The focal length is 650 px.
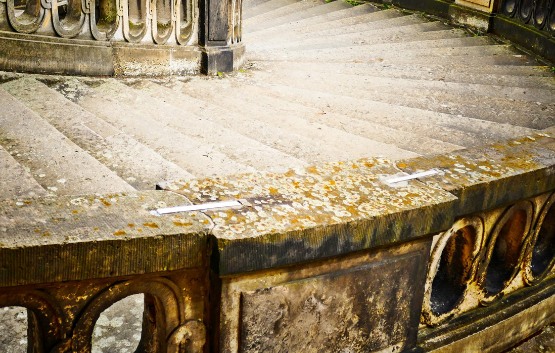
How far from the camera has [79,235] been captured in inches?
66.0

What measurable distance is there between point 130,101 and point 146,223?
3227 mm

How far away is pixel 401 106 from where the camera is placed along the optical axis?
5522mm

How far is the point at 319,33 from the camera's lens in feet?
27.9

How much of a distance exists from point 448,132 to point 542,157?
231 cm

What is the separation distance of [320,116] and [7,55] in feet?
7.78

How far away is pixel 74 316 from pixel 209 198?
1.78ft

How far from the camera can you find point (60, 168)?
3.36 metres

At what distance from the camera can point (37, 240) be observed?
5.31 ft

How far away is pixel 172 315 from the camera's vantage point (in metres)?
1.92

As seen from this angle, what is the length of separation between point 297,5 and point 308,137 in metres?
6.08

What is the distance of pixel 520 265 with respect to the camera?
2.81 m

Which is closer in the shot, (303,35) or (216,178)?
(216,178)

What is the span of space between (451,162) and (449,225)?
34 centimetres

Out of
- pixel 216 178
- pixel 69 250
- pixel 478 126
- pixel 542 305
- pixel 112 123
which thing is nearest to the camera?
pixel 69 250

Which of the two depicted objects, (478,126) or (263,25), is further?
(263,25)

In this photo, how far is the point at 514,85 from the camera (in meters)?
6.59

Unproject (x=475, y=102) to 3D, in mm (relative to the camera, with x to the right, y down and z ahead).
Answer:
(1774, -661, 5897)

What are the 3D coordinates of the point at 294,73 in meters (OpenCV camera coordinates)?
(0.17, -1.05, 6.56)

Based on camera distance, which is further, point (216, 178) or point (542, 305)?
point (542, 305)

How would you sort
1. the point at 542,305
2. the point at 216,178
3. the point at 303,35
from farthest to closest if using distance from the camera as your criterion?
1. the point at 303,35
2. the point at 542,305
3. the point at 216,178

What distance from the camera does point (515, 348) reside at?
2.92 m

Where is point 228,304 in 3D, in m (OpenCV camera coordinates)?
(-0.15, 0.38, 1.92)
